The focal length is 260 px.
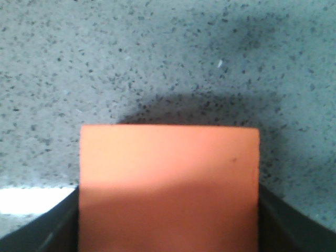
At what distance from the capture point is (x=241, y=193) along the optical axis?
87 millimetres

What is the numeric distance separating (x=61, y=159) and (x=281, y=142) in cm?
12.5

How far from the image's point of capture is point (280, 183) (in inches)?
5.82

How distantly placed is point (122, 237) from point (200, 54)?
10.5 centimetres

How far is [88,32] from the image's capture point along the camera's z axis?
149 millimetres

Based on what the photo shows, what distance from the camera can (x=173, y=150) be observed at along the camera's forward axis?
8.6cm

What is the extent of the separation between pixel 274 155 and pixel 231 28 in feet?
0.252

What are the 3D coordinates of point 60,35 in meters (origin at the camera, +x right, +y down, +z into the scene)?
(-0.060, -0.048, 0.148)

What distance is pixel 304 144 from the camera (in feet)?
0.487

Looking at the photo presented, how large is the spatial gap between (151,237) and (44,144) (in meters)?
0.092

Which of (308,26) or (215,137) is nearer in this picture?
(215,137)

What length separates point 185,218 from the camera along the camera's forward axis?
0.087 metres

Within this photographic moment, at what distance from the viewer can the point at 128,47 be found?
149 mm

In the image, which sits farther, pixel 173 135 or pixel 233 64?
pixel 233 64

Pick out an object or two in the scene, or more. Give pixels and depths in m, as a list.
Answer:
- orange cube (168,173): 0.086 m

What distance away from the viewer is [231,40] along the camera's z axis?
15.0 cm

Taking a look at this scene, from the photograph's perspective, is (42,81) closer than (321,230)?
No

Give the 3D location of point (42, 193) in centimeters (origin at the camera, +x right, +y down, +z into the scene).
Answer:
(-6.9, 4.1, 14.6)
